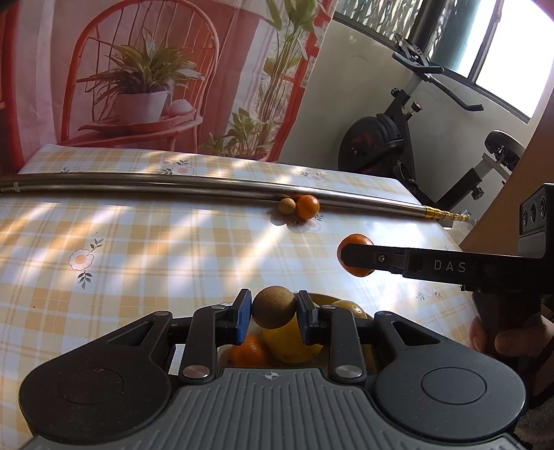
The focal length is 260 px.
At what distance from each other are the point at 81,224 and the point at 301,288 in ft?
0.914

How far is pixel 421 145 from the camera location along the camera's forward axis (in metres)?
1.187

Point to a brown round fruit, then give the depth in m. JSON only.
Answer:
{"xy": [274, 306], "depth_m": 0.130}

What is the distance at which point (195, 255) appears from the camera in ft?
0.917

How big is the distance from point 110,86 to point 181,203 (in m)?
0.369

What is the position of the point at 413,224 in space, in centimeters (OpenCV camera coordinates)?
(30.1, -2.1, 49.3)

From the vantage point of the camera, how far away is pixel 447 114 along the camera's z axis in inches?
40.27

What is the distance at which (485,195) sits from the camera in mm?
757

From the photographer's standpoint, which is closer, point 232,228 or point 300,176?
point 232,228

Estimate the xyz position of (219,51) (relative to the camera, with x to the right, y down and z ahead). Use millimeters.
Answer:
(-140, -490, 557)

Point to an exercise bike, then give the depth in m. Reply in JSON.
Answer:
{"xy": [398, 145], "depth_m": 1.059}

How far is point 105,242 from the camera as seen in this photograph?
0.249 metres

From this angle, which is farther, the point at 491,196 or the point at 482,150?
the point at 482,150

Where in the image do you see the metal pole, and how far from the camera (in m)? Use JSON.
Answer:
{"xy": [173, 183], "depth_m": 0.329}

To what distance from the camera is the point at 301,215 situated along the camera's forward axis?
1.240ft

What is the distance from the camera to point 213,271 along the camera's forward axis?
271 mm

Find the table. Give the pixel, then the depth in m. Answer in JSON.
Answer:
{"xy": [139, 243], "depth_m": 0.266}

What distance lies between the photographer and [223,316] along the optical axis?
10.3cm

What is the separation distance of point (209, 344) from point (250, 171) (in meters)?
0.409

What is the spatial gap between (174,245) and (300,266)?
0.498 feet

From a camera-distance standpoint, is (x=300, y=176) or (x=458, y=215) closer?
(x=300, y=176)
